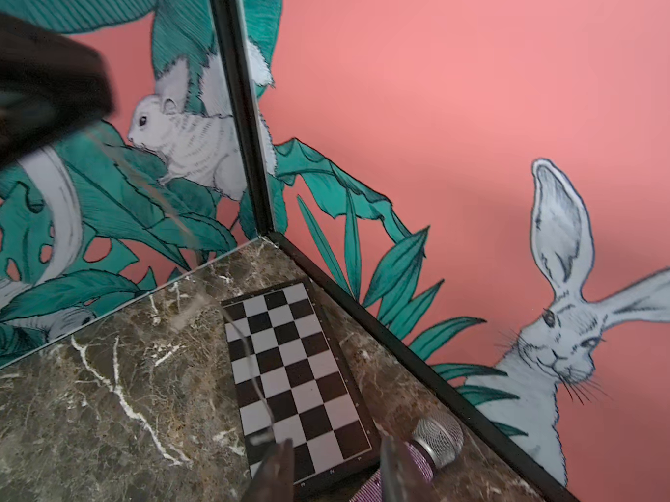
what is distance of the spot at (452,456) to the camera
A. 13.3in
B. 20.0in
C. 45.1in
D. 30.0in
A. 13.3in
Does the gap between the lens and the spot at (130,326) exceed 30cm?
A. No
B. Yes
B. Yes
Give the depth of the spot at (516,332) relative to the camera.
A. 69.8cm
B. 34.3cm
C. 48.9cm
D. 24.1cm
B. 34.3cm
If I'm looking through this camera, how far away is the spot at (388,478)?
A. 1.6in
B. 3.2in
B. 3.2in
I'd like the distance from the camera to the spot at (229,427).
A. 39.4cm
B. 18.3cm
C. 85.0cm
A. 39.4cm
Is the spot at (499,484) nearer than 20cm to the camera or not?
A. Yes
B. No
B. No
